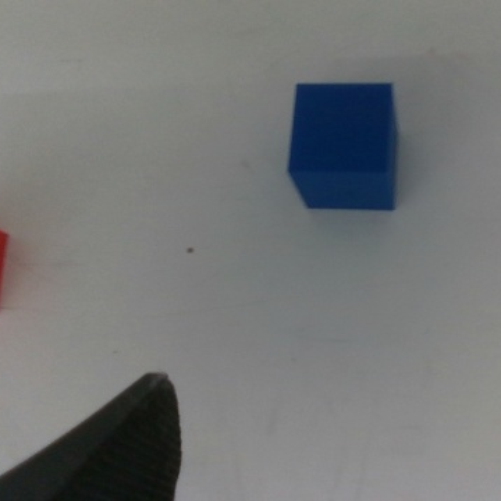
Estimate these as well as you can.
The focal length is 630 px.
Operator: the 3d offset from hand to the deep-blue cube at (345, 146) in hand frame
Robot: 0.002 m left, 0.010 m up, 0.214 m forward.
